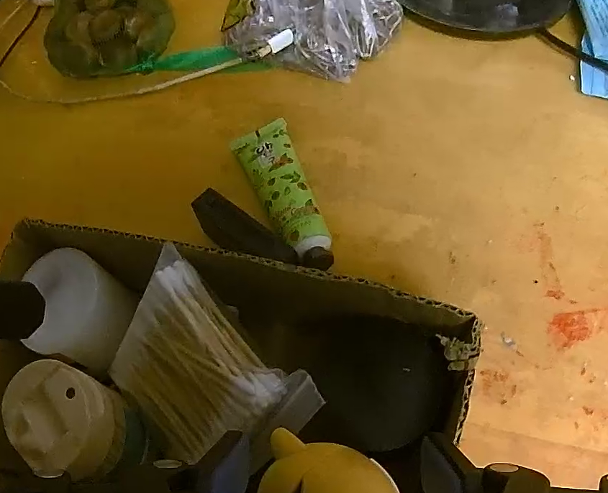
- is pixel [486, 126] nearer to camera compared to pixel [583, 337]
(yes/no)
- no
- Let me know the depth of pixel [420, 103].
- 33.9 centimeters
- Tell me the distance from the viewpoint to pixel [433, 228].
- 29.7 centimeters
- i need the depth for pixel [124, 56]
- 39.2 centimeters
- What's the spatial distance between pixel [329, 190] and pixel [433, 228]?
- 6.6 centimeters
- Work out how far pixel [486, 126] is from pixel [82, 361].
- 27.1 centimeters
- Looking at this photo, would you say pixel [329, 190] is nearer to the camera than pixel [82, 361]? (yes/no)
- no
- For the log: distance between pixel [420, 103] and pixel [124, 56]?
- 23.0 centimeters
